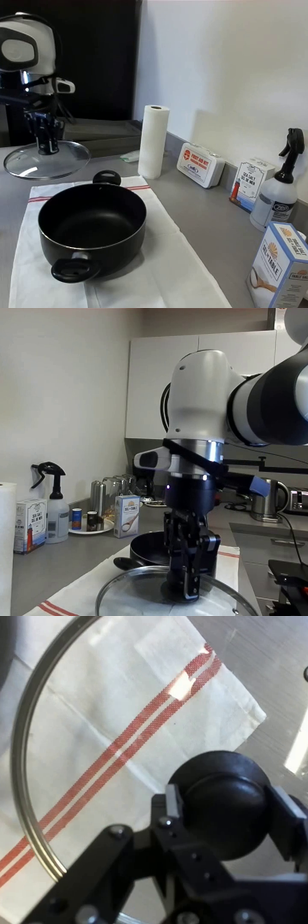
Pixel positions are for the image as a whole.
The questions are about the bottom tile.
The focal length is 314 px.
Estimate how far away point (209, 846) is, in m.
0.15
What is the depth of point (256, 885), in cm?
9.5
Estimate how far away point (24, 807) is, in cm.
21.2
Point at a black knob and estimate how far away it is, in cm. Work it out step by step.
Position in the image: (224, 817)
Edge pixels: (209, 751), (244, 855)
Size in the image = √((244 − 209)² + (855 − 751)²) = 110 px
True size ≈ 5.6 cm
Depth = focal length × true size ÷ size in the image = 314 × 5.6 ÷ 110 = 16.0 cm
